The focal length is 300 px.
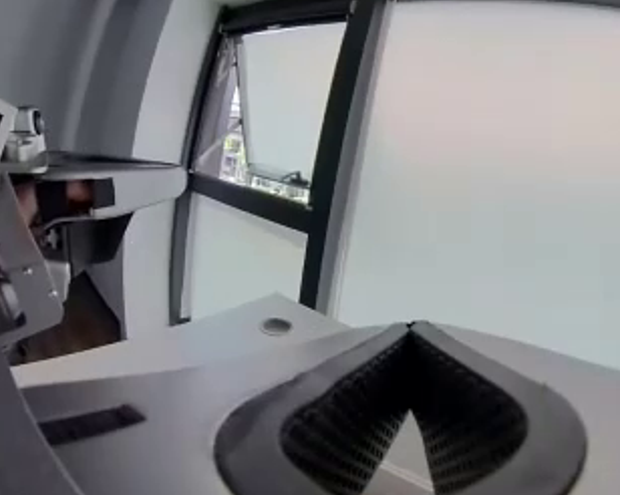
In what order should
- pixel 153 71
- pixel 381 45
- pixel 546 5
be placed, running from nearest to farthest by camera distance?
pixel 546 5 < pixel 381 45 < pixel 153 71

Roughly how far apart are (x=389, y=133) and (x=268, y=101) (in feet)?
2.395

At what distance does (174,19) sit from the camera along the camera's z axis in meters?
1.192

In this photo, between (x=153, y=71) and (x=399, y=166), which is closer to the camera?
(x=399, y=166)

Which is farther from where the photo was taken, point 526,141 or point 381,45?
point 381,45

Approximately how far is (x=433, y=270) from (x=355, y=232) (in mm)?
294

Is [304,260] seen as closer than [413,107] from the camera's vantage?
No

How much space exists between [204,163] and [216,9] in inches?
31.30

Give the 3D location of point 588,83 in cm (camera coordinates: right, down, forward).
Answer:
(71.5, -41.4, 49.5)

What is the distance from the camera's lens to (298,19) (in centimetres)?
102.7

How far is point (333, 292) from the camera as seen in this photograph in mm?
1087

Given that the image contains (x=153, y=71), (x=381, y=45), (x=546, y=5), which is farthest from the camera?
(x=153, y=71)

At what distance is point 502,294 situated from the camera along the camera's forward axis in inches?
29.37

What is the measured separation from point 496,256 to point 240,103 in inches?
57.11

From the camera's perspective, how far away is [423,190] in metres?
0.851

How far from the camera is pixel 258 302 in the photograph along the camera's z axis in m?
0.719

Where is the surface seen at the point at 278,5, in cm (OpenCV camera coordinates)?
(-20.5, -102.3, 110.1)

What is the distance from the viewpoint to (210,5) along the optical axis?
4.158 feet

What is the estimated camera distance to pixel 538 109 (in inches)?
23.62

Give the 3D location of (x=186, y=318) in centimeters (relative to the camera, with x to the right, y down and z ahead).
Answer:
(-68.4, 39.9, 175.5)

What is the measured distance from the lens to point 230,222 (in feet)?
4.679

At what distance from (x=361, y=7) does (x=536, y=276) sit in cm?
102.7

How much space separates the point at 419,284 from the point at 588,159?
613mm
